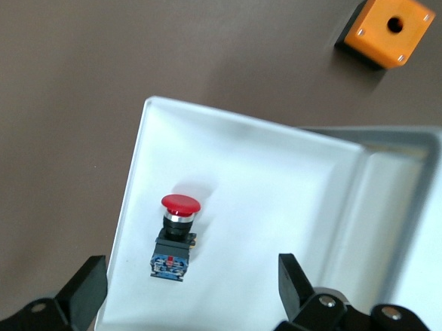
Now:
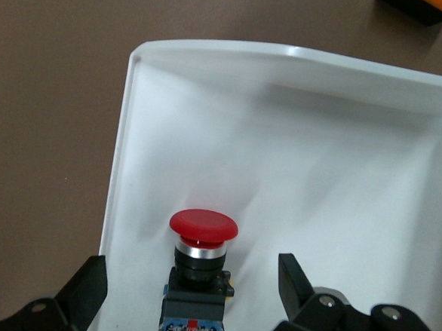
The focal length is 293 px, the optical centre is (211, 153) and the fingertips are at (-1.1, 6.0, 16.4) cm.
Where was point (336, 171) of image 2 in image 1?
[268, 178]
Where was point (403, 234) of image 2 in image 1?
[311, 215]
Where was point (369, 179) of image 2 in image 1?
[290, 184]
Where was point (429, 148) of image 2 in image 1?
[330, 167]
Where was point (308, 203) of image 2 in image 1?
[249, 197]
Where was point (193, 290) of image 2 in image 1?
[172, 240]
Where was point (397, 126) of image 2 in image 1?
[311, 152]
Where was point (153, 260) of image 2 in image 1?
[151, 222]
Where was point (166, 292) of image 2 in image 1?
[156, 240]
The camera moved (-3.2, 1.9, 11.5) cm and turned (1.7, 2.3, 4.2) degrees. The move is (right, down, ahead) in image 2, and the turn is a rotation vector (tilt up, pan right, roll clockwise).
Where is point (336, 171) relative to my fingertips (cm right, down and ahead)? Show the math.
In image 1: (268, 178)
Lens distortion: small
With the camera's turn undone = (268, 178) rotated by (-1.7, -2.3, -4.2) degrees = (258, 183)
Disparity in x = 258 - 336 = -78 px
Pixels from centre = 258 - 211 = 47 px
Depth = (focal length * move right - pixels from centre * move ahead) / disparity = (293 * (-3.2) - 47 * 11.5) / (-78) = (-937.6 - 540.5) / (-78) = -1478.1 / (-78) = 18.9 cm
Right of the camera = (x - centre x) * depth / focal length = (336 - 211) * 18.9 / 293 = 8.1 cm
Down from the camera = (y - centre y) * depth / focal length = (171 - 153) * 18.9 / 293 = 1.2 cm
Offset = (right, down, depth) - fingertips = (8.1, 1.2, 18.9) - (-1.1, 6.0, 16.4) = (9.2, -4.8, 2.5) cm
Would the fingertips close on that exact spot? no
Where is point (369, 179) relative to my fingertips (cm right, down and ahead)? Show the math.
In image 1: (290, 184)
Lens distortion: small
With the camera's turn undone = (290, 184) rotated by (-1.7, -2.3, -4.2) degrees = (280, 187)
Disparity in x = 280 - 369 = -89 px
Pixels from centre = 280 - 211 = 69 px
Depth = (focal length * move right - pixels from centre * move ahead) / disparity = (293 * (-3.2) - 69 * 11.5) / (-89) = (-937.6 - 793.5) / (-89) = -1731.1 / (-89) = 19.5 cm
Right of the camera ≈ 10.7 cm
Down from the camera ≈ 1.8 cm
Offset = (right, down, depth) - fingertips = (10.7, 1.8, 19.5) - (-1.1, 6.0, 16.4) = (11.8, -4.2, 3.1) cm
Would the fingertips close on that exact spot? no
